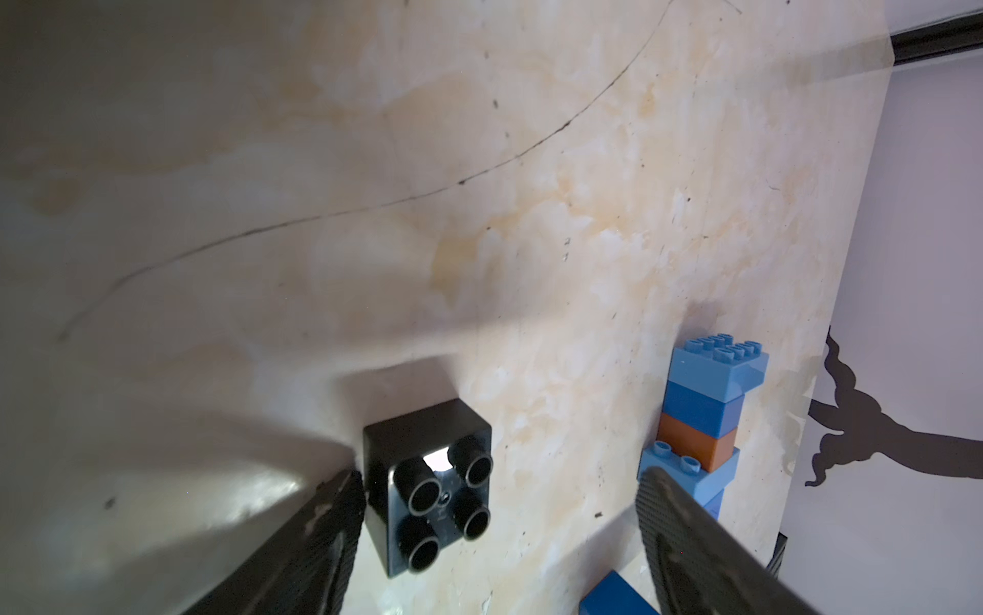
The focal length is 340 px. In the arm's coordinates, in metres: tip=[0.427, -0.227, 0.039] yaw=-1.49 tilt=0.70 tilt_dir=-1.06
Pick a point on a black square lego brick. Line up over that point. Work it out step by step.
Black square lego brick: pixel (425, 490)
Where the gripper would land: (488, 482)
Error right in the picture ≈ -0.019 m
Error up in the picture ≈ 0.006 m, after correcting for the viewing angle (in raw pixels, the point is below the landing spot)
Picture right, in the arm's axes = (cos(yaw), sin(yaw)) = (cos(-1.49), sin(-1.49)) = (0.081, -0.997)
Picture up, in the arm's axes = (-sin(yaw), cos(yaw)) = (0.997, 0.081)
Move = error right × picture right + error up × picture up = -0.019 × (0.081, -0.997) + 0.006 × (0.997, 0.081) = (0.004, 0.019) m
Target = tip + move = (0.427, -0.227) + (0.004, 0.019) = (0.431, -0.208) m
Length of the move = √(0.004² + 0.019²) = 0.019 m
Lined up before the move (within 0.02 m)? 0.019 < 0.02, so yes
